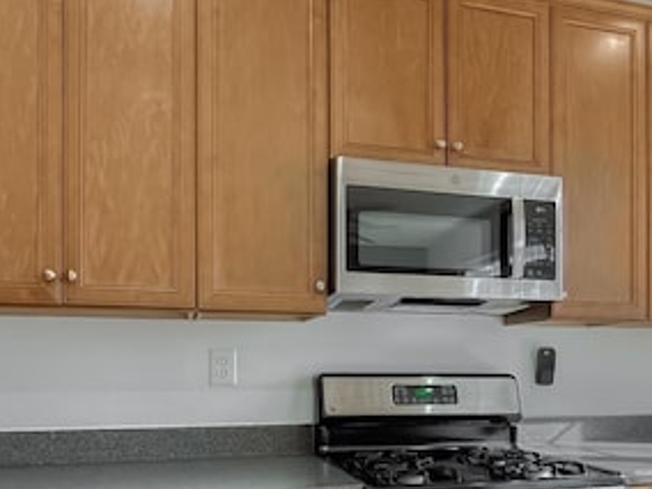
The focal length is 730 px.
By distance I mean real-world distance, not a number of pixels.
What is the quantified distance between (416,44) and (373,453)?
1.26 meters

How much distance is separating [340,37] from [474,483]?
1.33 meters

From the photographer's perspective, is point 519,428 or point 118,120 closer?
point 118,120

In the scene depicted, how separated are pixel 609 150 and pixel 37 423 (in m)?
2.00

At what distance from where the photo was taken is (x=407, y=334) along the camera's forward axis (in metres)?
2.48

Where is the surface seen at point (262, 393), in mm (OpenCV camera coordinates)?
(-201, 488, 2322)

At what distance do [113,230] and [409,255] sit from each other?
827 mm

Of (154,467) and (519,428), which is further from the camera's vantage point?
(519,428)

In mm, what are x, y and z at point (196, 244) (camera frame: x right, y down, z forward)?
(-352, 11, 2046)

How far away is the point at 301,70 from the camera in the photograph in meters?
2.20

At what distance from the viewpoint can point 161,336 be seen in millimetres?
2277

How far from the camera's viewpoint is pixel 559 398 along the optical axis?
102 inches

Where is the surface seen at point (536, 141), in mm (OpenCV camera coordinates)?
(675, -317, 2385)

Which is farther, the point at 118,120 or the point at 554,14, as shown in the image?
the point at 554,14

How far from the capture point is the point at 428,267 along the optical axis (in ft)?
7.11

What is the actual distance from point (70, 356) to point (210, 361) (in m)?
0.41

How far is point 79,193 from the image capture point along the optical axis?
1.99 m

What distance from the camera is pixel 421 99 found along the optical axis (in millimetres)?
2296

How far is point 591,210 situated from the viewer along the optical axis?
2.41 metres

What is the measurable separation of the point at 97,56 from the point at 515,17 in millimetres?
1275

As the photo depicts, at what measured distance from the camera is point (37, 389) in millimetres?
2146
